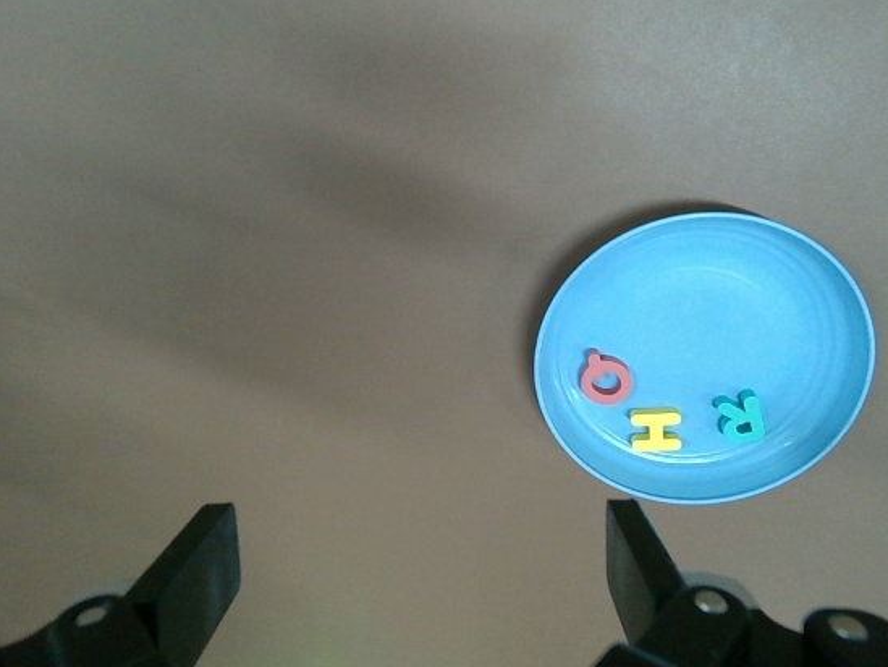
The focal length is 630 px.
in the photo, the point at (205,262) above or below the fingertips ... above
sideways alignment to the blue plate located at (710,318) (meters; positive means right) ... 0.16
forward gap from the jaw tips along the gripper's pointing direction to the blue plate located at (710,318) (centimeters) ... 22
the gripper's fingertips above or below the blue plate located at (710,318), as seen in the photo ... below
